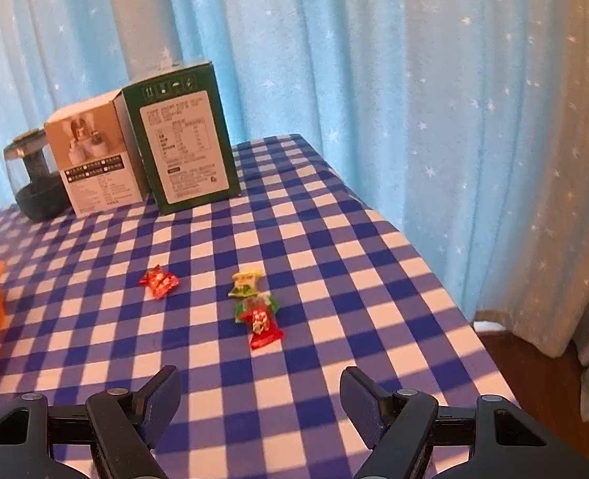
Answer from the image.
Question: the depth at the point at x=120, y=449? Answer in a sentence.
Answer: The camera is 60 millimeters from the point at x=120, y=449.

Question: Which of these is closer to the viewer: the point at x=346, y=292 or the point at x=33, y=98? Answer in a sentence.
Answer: It's the point at x=346, y=292.

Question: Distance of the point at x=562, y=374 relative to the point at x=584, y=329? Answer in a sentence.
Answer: The distance is about 171 millimeters.

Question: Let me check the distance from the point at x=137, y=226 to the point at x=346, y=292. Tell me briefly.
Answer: Straight line: 330 millimeters.

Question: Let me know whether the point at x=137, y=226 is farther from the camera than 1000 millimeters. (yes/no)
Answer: no

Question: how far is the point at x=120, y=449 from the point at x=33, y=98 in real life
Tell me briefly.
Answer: Straight line: 1037 millimeters.

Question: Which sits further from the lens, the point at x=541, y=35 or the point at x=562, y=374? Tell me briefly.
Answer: Probably the point at x=562, y=374.

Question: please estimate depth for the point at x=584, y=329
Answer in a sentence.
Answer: That's 1010 millimeters.

